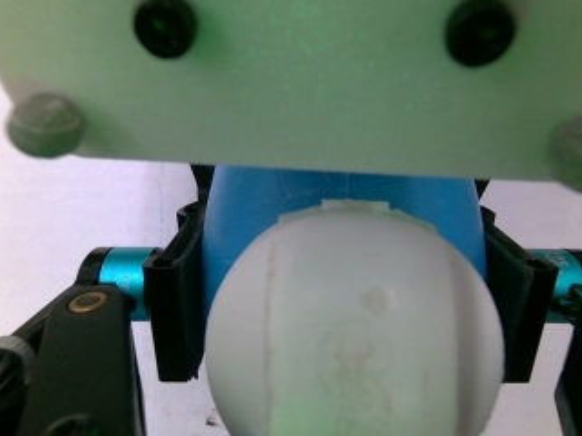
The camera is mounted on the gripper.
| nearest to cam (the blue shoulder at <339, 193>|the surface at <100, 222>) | The blue shoulder at <339, 193> |
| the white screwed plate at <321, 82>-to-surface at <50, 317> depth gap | 2.1 centimeters |
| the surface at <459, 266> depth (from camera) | 6.4 centimeters |
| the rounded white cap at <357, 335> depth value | 5.5 centimeters |
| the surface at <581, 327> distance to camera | 6.8 centimeters |
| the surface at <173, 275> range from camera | 7.8 centimeters |
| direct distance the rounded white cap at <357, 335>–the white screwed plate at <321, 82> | 3.4 centimeters |
